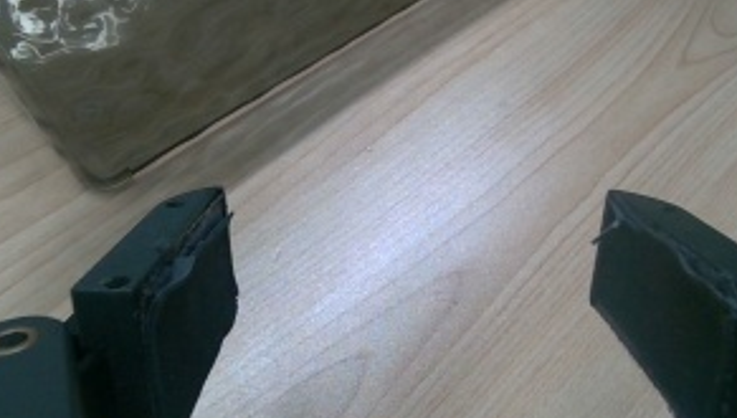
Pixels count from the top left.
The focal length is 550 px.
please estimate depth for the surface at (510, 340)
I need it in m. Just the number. 0.158
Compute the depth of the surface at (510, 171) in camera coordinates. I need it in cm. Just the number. 18.9
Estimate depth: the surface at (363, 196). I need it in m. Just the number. 0.180
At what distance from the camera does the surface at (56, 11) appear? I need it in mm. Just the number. 127
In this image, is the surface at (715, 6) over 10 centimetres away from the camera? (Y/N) Y
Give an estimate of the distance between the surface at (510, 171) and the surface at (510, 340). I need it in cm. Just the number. 6.1
